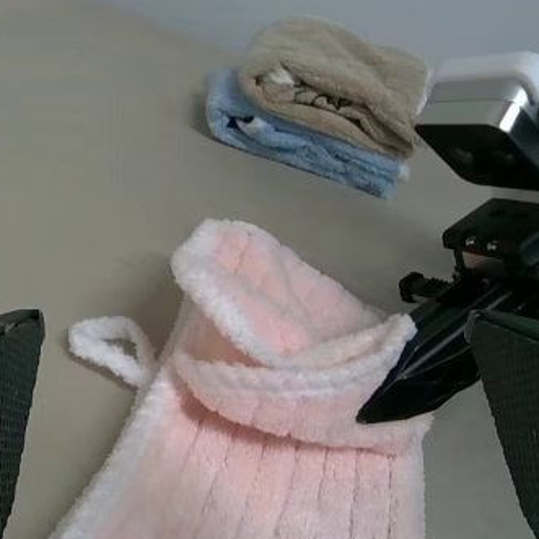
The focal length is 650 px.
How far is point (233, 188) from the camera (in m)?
0.41
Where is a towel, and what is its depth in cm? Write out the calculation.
Location: (238, 122)
Opposite edges: (208, 96), (390, 193)
Size in pixels = sqrt((390 - 208)^2 + (193 - 96)^2) = 206 px
Physical size ≈ 14.8 cm
Distance from the camera = focal length * physical size / size in pixels = 650 * 14.8 / 206 = 46.7 cm
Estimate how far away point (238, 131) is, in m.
0.46
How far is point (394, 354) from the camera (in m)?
0.22
